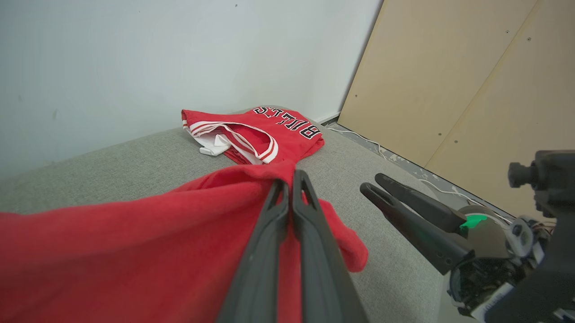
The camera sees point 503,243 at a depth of 5.1 in.
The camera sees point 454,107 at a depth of 41.6 in.
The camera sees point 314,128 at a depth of 16.4 in.
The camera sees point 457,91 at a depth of 40.3 in.
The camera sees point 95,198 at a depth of 8.5 in.
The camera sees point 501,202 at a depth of 42.4 in.
